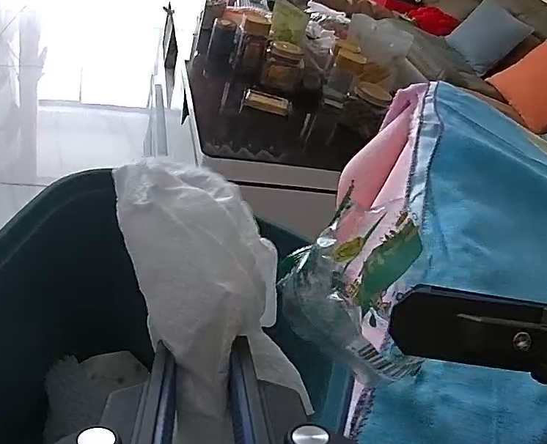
how far away is point x=315, y=299 from the camera in this shot
A rough figure will do.
11 centimeters

Find the depth of point x=169, y=217. A rough figure will do.
11 centimeters

how far away is point x=464, y=58 from the camera in this shot
A rough figure will do.
185 centimeters

Along the viewing direction, how far away is point x=457, y=215? A rough figure will do.
20 centimeters

Point x=320, y=177 to point x=457, y=215, how far? A rough figure will do.
59 centimeters

